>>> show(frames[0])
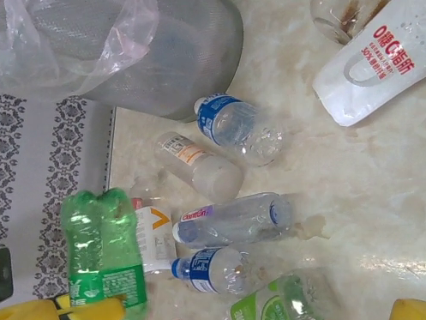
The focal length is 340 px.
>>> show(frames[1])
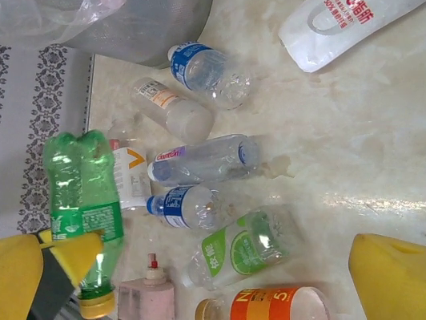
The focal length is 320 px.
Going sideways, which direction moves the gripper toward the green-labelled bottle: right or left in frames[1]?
left
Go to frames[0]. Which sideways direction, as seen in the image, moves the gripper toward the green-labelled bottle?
left
